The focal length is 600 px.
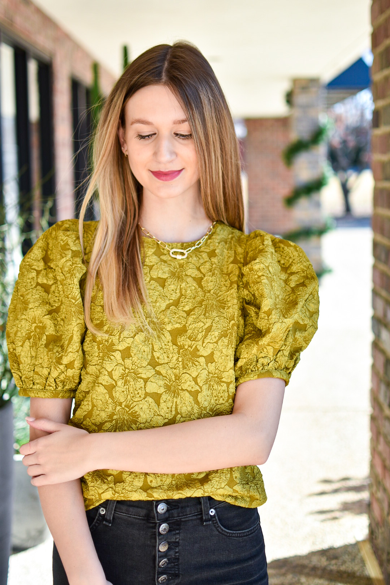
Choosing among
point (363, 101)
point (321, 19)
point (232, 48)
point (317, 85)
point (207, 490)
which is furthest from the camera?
point (363, 101)

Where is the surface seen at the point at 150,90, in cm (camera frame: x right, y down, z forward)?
(-10, -46, 135)

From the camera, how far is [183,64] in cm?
138

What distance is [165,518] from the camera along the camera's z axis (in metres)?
1.25

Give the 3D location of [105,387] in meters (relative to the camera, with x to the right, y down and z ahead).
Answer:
(-0.19, 0.20, 1.28)

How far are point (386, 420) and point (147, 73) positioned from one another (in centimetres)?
144

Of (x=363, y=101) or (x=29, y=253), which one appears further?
(x=363, y=101)

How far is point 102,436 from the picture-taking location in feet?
3.97

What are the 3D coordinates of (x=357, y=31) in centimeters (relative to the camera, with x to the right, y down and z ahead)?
(168, -270, 620)

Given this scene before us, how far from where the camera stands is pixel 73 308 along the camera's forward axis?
1.31 meters

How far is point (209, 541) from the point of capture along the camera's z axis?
4.17ft

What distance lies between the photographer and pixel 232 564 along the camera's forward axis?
1290 millimetres

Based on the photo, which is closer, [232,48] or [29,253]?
[29,253]

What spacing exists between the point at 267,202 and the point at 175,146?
1359 centimetres

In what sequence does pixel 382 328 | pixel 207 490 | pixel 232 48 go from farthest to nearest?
pixel 232 48 → pixel 382 328 → pixel 207 490

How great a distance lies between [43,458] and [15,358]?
0.75ft

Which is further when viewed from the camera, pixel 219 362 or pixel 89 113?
pixel 89 113

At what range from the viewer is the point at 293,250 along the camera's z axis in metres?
1.43

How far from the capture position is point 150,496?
4.10ft

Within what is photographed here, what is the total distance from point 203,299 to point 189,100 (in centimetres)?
45

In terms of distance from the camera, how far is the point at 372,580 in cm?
231

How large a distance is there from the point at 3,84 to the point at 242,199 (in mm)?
5544

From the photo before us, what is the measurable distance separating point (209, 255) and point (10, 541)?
132 centimetres
